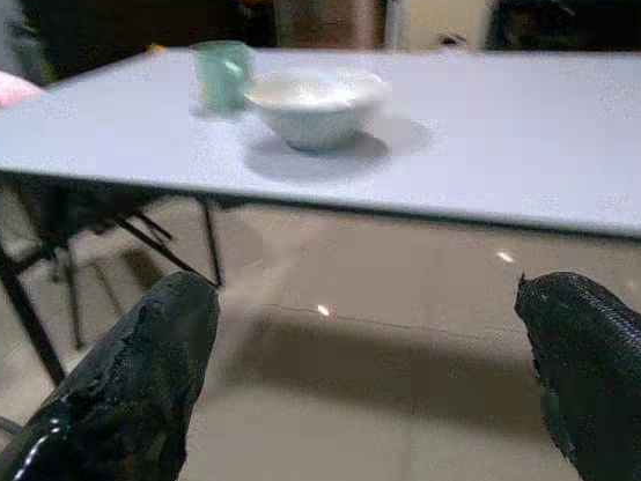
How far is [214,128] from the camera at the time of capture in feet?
1.85

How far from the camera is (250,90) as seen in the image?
50.4 cm

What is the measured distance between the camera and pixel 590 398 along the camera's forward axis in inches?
2.96

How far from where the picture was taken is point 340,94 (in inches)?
21.64

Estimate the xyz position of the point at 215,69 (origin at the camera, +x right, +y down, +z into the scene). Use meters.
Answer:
(-0.136, -0.222, 0.619)

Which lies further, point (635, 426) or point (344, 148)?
point (344, 148)

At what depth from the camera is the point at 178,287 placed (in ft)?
0.28

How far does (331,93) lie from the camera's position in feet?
1.81

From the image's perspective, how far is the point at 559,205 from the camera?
1.202 ft

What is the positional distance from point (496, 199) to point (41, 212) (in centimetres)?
91.5

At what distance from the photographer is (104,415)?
61 millimetres

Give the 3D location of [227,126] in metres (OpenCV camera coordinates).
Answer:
(-0.112, -0.137, 0.570)

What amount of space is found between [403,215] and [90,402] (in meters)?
0.35

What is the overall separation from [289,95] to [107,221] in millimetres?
623

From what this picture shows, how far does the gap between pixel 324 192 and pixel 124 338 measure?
1.159 ft

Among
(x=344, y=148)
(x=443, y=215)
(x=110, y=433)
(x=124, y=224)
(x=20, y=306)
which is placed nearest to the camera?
(x=110, y=433)

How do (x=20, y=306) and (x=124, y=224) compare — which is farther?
(x=124, y=224)

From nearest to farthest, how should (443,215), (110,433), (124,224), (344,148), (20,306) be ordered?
(110,433)
(443,215)
(344,148)
(20,306)
(124,224)

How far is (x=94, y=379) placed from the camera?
0.211ft

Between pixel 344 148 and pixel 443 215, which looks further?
pixel 344 148

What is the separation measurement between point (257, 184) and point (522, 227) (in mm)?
232

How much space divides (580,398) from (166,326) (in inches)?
2.74

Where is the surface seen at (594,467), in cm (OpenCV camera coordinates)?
(4.5, 3.7, 7.5)
